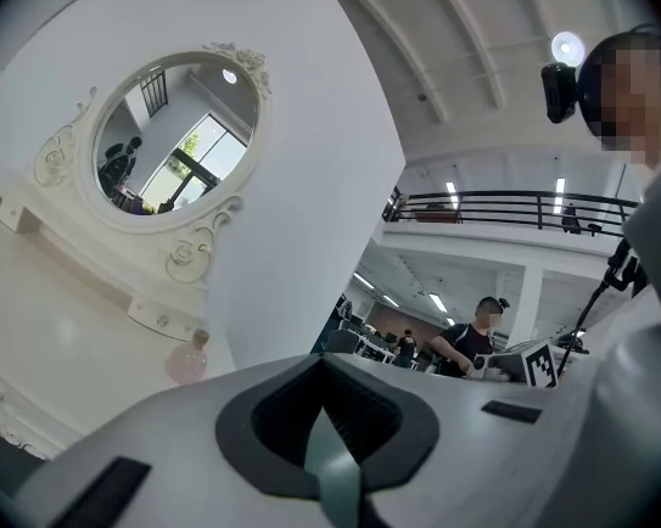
The 3D distance between the bottle at [188, 363] and point [196, 186] comes to 0.468 m.
Point [196, 186] lies at roughly 0.443 m from the camera.
Judging by eye, point [156, 253] is 0.386 m from the camera.
The camera is separated from the bottle at [188, 363] by 0.276 m.
